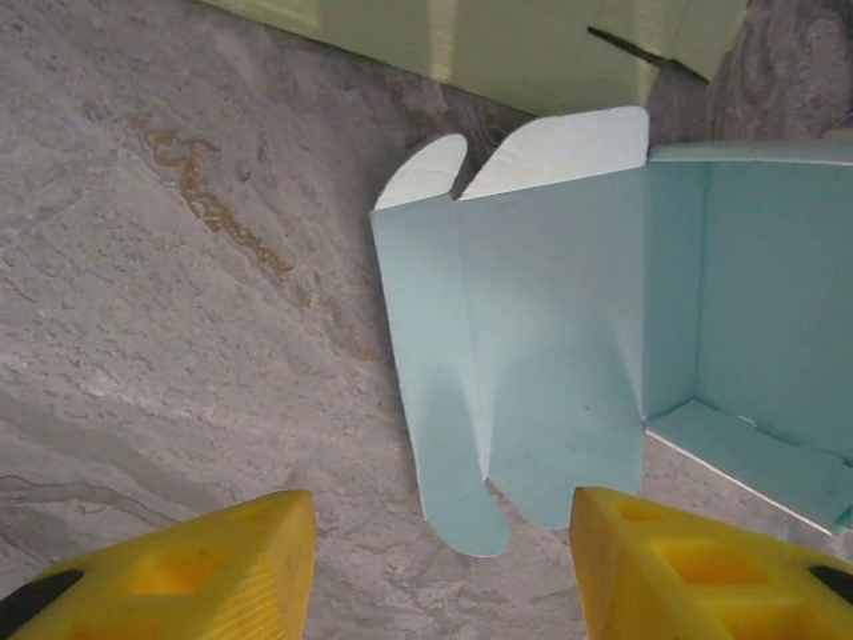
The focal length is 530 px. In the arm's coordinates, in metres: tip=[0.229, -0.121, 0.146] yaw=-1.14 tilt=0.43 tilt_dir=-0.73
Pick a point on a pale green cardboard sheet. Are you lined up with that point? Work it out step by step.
Pale green cardboard sheet: pixel (525, 54)
Where the gripper would land: (310, 324)
Gap right in the image ≈ 0.091 m
Gap up in the image ≈ 0.105 m
Image right, in the arm's axes = (cos(yaw), sin(yaw)) = (cos(-1.14), sin(-1.14)) = (0.418, -0.909)
Image up, in the arm's axes = (-sin(yaw), cos(yaw)) = (0.909, 0.418)
Move = gap right × image right + gap up × image up = 0.091 × (0.418, -0.909) + 0.105 × (0.909, 0.418) = (0.133, -0.039) m
Goal = tip + move = (0.229, -0.121) + (0.133, -0.039) = (0.362, -0.160) m
Distance to move = √(0.133² + (-0.039)²) = 0.139 m
Lined up (within 0.02 m)? 0.139 ≥ 0.02, so no
